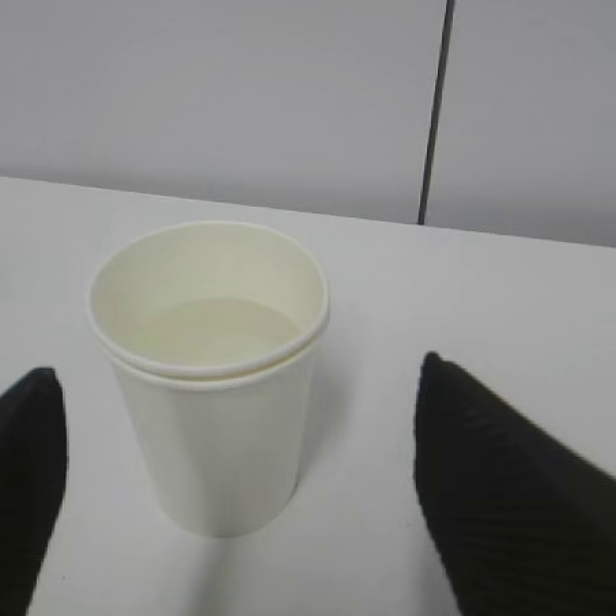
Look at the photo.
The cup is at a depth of 0.245 metres.
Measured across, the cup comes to 0.060 metres.
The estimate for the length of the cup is 0.103 metres.
